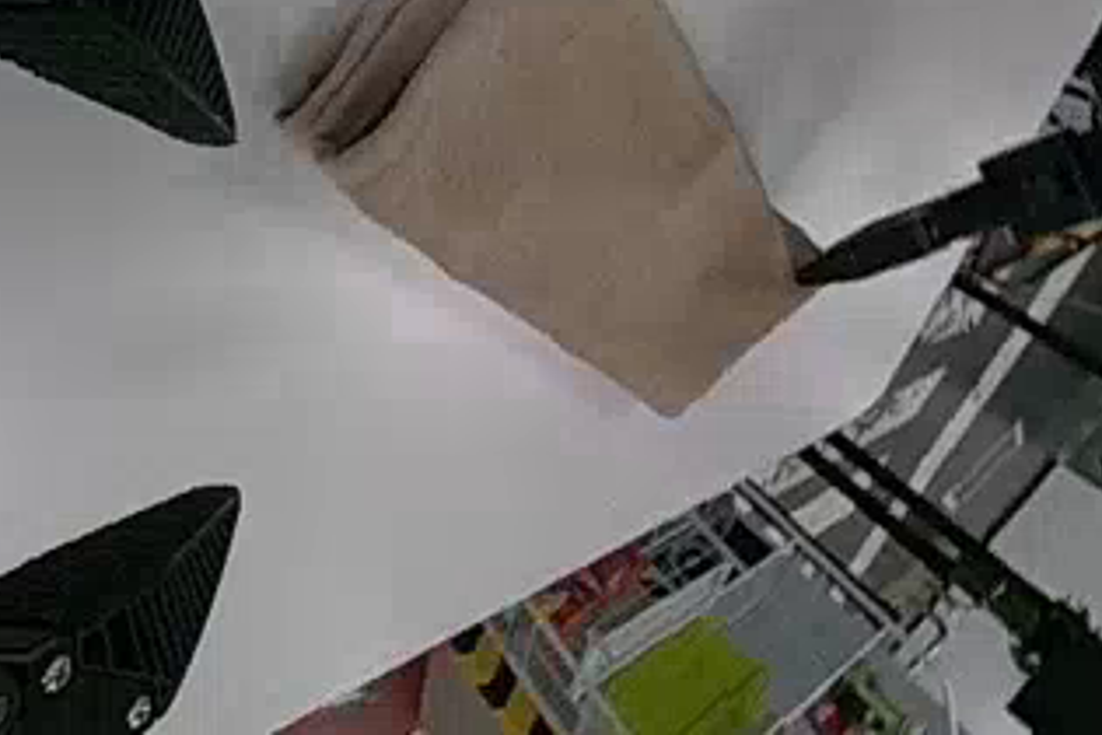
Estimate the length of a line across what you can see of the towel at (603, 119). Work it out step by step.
True size ≈ 16.3 cm
Edge pixels: (476, 285), (673, 30)
Size in pixels = sqrt((673 - 476)^2 + (285 - 30)^2) = 322 px
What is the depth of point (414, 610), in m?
0.59
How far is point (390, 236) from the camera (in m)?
0.37
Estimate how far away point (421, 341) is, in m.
0.42
